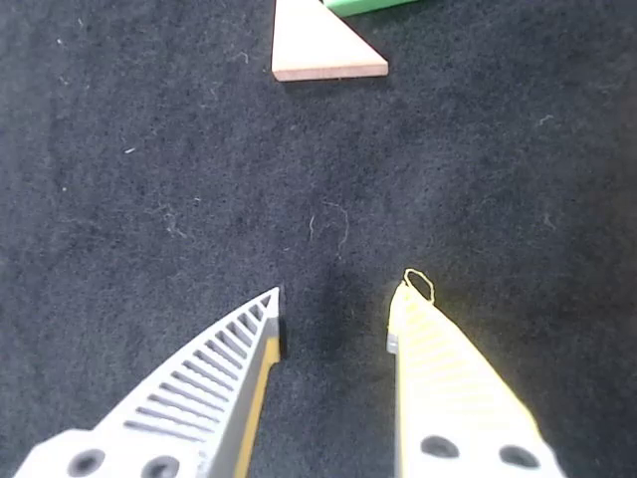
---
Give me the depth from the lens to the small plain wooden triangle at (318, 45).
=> 144 mm.
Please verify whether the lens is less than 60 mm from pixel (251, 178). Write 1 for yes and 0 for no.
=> 0
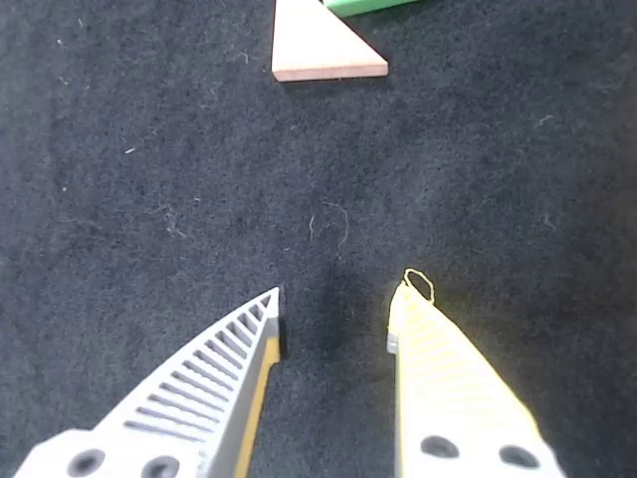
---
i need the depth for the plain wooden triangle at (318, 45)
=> 144 mm.
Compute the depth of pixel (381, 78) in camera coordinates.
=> 145 mm.
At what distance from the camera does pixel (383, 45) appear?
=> 146 mm.
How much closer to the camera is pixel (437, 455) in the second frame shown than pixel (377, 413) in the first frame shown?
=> 64 mm.
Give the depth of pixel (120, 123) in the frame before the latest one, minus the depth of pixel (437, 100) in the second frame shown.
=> 27 mm.
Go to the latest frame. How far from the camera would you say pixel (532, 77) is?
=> 134 mm.
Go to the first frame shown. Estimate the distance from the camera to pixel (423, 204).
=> 139 mm.
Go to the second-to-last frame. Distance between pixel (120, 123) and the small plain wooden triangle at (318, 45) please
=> 79 mm.
